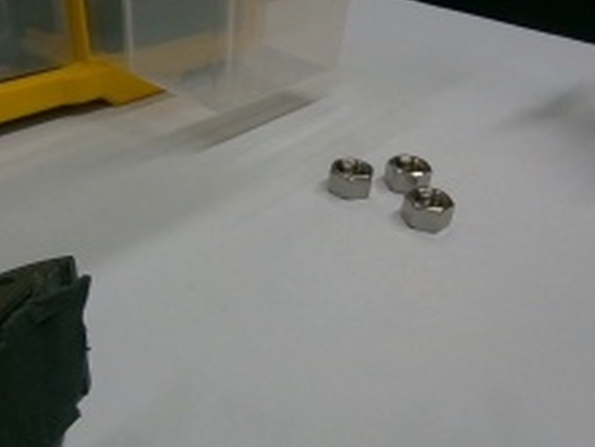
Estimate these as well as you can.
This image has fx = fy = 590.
Of the spot at pixel x=55, y=205 and the spot at pixel x=152, y=356, the one with the larger depth is the spot at pixel x=55, y=205.
The distance from the camera to the spot at pixel x=539, y=189 is 31.6 cm.
A straight line from the spot at pixel x=1, y=251 to the spot at pixel x=55, y=205 would be 3.7 cm long.
